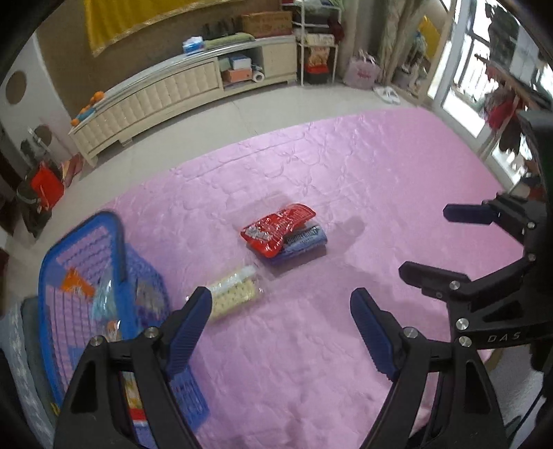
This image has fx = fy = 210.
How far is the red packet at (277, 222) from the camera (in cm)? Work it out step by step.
Real size: about 8.2 cm
Opposite edges: (253, 248), (297, 203)
Apparent size = sqrt((297 - 253)^2 + (248 - 203)^2) = 63 px
Depth = focal length * real size / apparent size = 210 * 8.2 / 63 = 27.3 cm
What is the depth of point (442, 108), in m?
1.14
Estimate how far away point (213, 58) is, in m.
0.94
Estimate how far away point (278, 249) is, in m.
0.24
